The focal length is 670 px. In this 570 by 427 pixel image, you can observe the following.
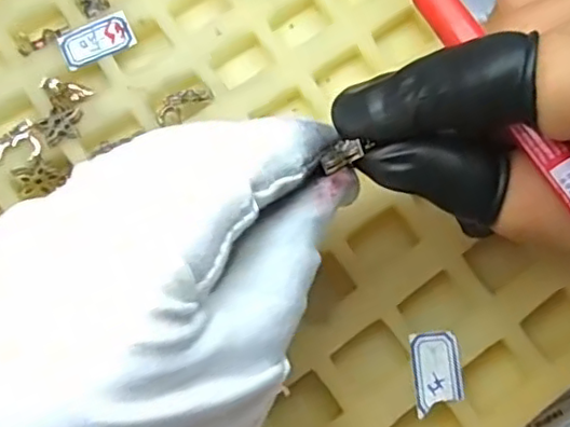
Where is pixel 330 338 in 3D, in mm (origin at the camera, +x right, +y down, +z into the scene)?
(14, 37, 205)

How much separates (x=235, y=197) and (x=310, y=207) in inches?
1.09

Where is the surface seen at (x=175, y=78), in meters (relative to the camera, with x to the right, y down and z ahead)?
(-0.037, -0.047, 0.229)

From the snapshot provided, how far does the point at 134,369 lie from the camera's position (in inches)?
4.48

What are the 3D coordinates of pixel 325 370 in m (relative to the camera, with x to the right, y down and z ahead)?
(0.013, 0.046, 0.202)

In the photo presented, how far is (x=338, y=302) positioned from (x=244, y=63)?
3.50 inches

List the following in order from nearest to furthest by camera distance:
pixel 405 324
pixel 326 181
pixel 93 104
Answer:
1. pixel 326 181
2. pixel 405 324
3. pixel 93 104

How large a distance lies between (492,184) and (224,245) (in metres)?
0.066

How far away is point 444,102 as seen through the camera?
14.2 cm

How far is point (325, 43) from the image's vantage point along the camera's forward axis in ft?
0.755

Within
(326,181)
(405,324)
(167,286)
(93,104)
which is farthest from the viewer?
(93,104)

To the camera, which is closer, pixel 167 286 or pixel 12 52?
pixel 167 286

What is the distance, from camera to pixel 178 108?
0.743 ft

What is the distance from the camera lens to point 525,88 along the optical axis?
13.1 centimetres

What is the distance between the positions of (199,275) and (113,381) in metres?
0.023

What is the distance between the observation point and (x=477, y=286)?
0.205 meters

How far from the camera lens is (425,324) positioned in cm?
20.6

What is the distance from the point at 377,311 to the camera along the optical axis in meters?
0.206

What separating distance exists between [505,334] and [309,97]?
0.099m

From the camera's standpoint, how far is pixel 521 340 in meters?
0.198

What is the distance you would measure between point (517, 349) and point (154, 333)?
125 mm
